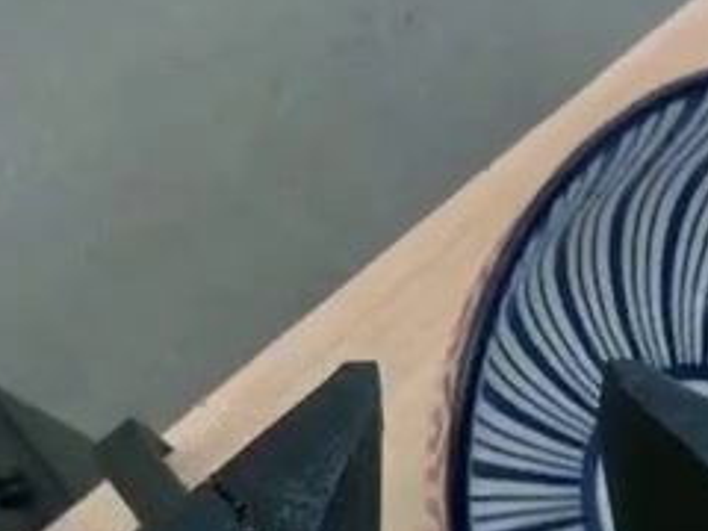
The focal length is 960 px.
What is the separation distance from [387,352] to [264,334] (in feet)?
3.222

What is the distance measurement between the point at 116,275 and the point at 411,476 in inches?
42.21

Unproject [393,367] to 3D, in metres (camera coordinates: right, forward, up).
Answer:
(0.009, 0.221, -0.023)

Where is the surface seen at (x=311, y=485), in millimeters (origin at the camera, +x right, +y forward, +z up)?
(-3, 75, -17)

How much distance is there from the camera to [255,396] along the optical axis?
9.13 inches

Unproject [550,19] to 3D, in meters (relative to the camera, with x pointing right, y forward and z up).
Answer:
(0.281, 1.346, 0.353)

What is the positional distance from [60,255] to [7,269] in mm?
68

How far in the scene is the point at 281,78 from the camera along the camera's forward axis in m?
1.330

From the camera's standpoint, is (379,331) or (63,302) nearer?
(379,331)

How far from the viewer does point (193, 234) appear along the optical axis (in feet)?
4.102

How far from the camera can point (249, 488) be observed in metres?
0.075

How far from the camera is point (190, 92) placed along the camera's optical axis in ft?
4.358

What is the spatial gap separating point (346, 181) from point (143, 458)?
1.087m

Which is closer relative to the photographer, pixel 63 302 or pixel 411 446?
pixel 411 446

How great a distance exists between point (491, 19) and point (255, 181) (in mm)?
413

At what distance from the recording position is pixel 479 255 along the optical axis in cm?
23.2

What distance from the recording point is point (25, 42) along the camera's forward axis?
54.00 inches

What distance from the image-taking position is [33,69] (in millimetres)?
1354

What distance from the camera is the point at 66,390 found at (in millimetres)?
1182

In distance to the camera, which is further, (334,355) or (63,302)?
(63,302)

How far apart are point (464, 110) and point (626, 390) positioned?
1.230 meters
